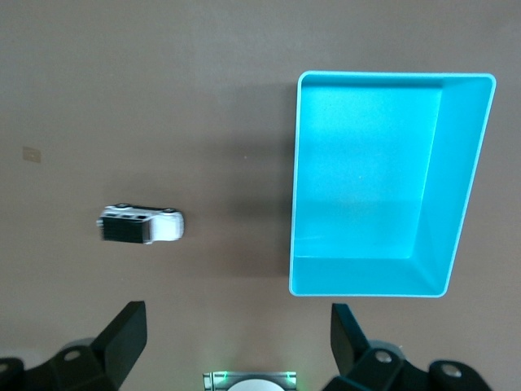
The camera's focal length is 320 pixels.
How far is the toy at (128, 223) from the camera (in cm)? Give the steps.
Real size: about 13.2 cm
Endpoints: (97, 221), (183, 228)
Apparent size = sqrt((183 - 97)^2 + (228 - 221)^2) = 86 px
Depth = focal length * real size / apparent size = 320 * 13.2 / 86 = 49.1 cm
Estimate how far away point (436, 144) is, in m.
0.493
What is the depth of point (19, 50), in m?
0.463
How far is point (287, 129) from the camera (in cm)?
49.8
